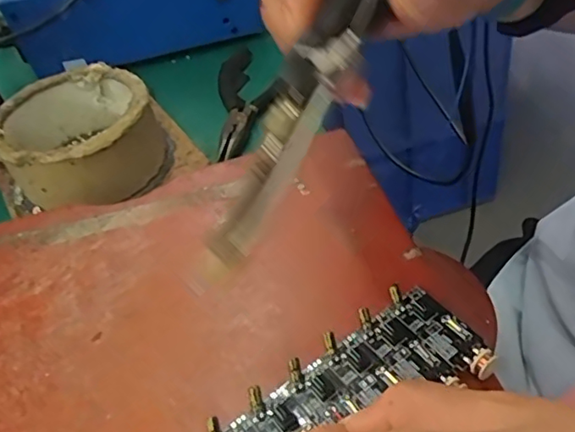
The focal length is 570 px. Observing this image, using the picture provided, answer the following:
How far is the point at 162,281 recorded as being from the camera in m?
0.24

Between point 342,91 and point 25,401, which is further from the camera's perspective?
point 25,401

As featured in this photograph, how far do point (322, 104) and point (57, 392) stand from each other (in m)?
0.14

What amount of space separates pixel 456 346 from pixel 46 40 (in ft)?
1.15

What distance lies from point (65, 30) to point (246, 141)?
152 millimetres

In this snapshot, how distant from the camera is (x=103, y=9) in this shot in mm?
400

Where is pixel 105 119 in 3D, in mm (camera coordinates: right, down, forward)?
(-118, -63, 382)

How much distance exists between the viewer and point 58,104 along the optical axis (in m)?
0.36

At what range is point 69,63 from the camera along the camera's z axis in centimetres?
43.2

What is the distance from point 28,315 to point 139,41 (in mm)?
249

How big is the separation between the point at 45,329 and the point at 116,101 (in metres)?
0.18

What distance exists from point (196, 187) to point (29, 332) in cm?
9.6

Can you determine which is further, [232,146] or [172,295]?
[232,146]

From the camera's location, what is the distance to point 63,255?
0.859 feet

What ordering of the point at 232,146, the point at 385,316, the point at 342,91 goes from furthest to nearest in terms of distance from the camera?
the point at 232,146, the point at 385,316, the point at 342,91

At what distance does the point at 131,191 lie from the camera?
337 millimetres

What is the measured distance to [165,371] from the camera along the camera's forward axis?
21.2 centimetres

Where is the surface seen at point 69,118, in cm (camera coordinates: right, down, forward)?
(-13.8, -6.2, 37.4)

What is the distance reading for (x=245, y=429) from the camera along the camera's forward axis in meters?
0.19

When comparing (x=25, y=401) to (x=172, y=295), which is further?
(x=172, y=295)

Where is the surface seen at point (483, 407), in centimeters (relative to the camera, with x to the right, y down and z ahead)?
(4.7, 4.6, 13.3)

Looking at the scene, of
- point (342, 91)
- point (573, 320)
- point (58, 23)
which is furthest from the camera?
point (58, 23)

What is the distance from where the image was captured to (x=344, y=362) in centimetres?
19.9
